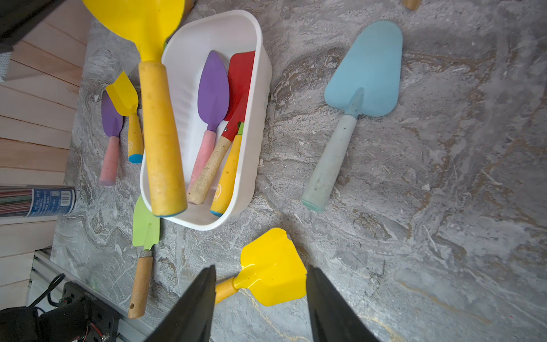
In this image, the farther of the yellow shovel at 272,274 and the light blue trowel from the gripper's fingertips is the light blue trowel.
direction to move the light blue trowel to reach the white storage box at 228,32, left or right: left
